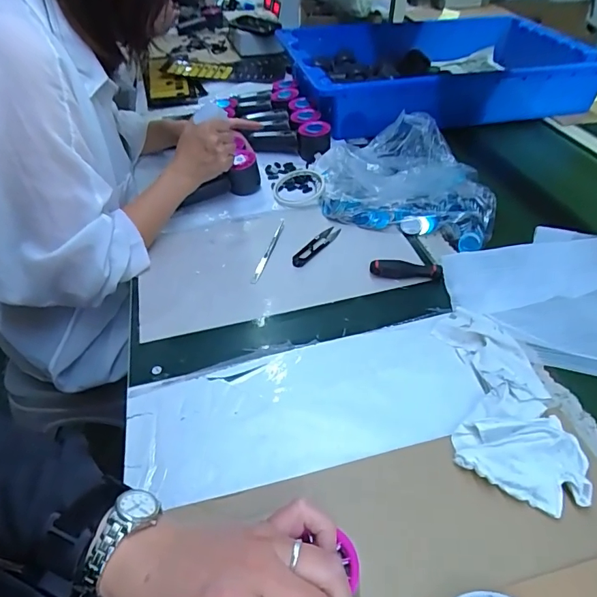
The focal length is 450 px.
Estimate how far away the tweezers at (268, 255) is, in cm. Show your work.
Opposite edges: (283, 221), (252, 283)
Physical size parallel to the image plane ≈ 9.9 cm
Size in the image = √((283 − 252)² + (283 − 221)²) = 69 px
Depth = focal length × physical size / size in the image = 450 × 9.9 / 69 = 64.6 cm
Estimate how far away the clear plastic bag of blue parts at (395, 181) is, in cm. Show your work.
Opposite edges: (321, 198), (495, 198)
Physical size parallel to the image plane ≈ 26.7 cm
Size in the image = 495 − 321 = 174 px
Depth = focal length × physical size / size in the image = 450 × 26.7 / 174 = 69.1 cm
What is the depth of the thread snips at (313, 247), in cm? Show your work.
Opposite edges: (293, 266), (339, 228)
Physical size parallel to the image plane ≈ 8.5 cm
Size in the image = √((339 − 293)² + (266 − 228)²) = 60 px
Depth = focal length × physical size / size in the image = 450 × 8.5 / 60 = 63.8 cm
